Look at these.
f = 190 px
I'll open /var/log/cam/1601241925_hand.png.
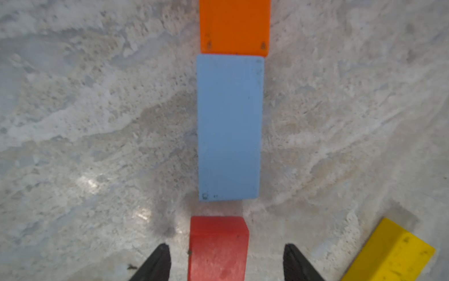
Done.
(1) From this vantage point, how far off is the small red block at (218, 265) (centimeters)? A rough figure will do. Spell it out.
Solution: ten centimetres
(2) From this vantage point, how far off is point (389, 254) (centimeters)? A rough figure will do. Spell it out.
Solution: eleven centimetres
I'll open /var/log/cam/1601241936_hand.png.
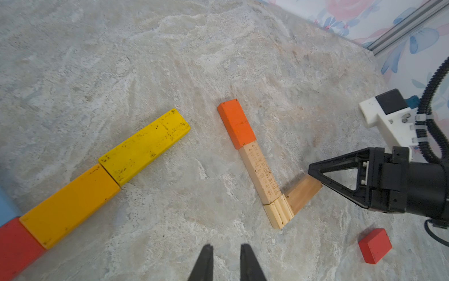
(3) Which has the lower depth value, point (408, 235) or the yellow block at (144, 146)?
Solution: the yellow block at (144, 146)
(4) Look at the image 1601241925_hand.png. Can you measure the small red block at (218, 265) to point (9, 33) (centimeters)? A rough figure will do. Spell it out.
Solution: thirteen centimetres
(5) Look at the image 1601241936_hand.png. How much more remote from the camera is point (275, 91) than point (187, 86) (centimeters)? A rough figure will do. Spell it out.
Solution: seven centimetres
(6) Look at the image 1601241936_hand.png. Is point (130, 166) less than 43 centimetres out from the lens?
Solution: yes
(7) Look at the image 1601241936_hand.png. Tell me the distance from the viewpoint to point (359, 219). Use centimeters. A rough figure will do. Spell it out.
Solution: thirty-two centimetres
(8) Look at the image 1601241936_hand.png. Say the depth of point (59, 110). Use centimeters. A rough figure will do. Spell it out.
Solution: eighteen centimetres
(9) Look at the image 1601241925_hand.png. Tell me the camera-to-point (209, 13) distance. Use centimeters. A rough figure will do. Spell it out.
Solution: eight centimetres
